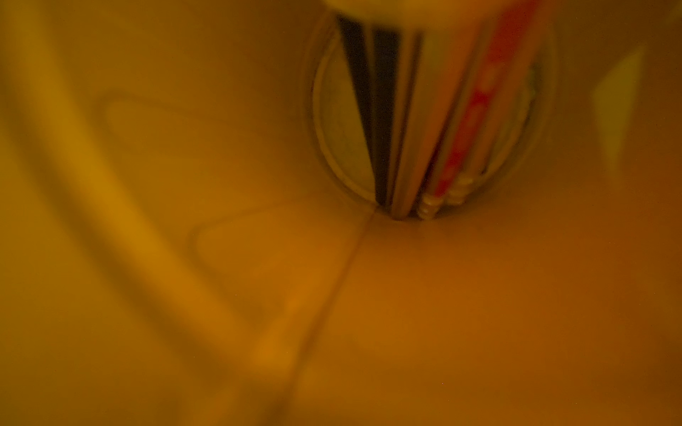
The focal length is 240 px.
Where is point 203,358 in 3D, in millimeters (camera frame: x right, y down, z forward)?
(-35, 37, 63)

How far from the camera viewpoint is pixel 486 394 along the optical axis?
6.5 cm

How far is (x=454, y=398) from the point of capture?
65mm

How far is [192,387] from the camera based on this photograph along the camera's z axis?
59mm

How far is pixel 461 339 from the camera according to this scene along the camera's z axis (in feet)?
0.256

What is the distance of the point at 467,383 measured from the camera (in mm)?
68

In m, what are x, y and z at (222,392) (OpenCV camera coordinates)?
(-0.029, 0.043, 0.061)

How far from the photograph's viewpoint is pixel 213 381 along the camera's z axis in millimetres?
61

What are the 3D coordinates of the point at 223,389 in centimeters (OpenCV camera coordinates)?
(-2.9, 4.3, 6.1)

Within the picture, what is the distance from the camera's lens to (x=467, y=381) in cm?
6.8

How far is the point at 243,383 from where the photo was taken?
2.48 inches

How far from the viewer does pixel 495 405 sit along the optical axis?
0.203 ft
